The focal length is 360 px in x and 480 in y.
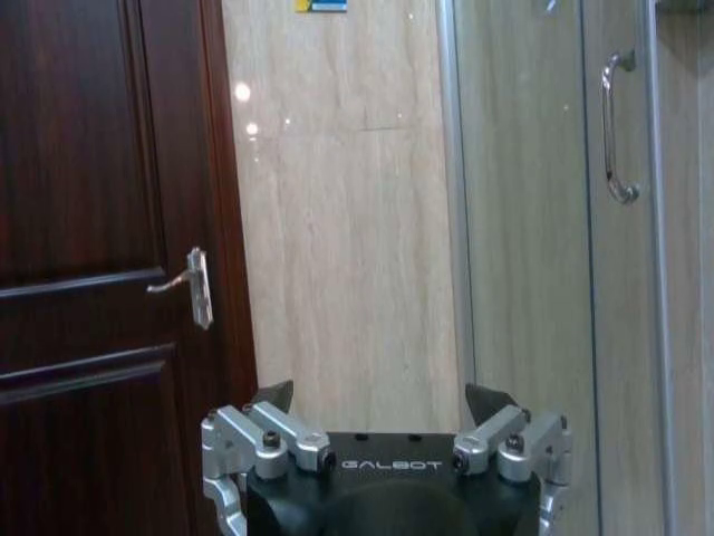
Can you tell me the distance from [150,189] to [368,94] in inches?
21.21

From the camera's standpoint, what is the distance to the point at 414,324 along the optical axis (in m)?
0.91

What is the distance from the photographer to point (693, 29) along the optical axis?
1.11m

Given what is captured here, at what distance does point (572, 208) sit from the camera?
59.1 centimetres

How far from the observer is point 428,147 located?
0.91 m

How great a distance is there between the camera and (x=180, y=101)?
0.85 metres

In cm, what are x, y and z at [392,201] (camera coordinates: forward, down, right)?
(88.7, -12.1, 6.6)

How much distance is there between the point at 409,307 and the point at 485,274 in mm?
199

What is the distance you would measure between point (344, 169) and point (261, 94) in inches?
8.65

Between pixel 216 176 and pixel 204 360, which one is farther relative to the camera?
pixel 204 360

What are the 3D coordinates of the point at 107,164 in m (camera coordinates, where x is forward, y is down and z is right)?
(0.821, -0.174, -0.585)

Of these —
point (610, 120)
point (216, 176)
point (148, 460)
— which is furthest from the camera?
point (148, 460)

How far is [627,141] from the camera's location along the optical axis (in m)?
0.51

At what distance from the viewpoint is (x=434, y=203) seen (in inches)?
35.91

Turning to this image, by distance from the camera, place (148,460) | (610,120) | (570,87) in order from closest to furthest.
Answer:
(610,120) → (570,87) → (148,460)

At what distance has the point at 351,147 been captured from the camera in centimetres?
86.0

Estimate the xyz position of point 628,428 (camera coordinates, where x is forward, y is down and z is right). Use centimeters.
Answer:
(54.0, 18.0, 39.2)

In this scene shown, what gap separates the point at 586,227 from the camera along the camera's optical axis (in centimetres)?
57.0

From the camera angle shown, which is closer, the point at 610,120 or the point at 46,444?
the point at 610,120

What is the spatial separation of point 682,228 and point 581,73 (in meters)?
0.88

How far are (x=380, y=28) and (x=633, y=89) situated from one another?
1.801 feet

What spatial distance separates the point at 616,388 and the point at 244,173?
0.75 meters
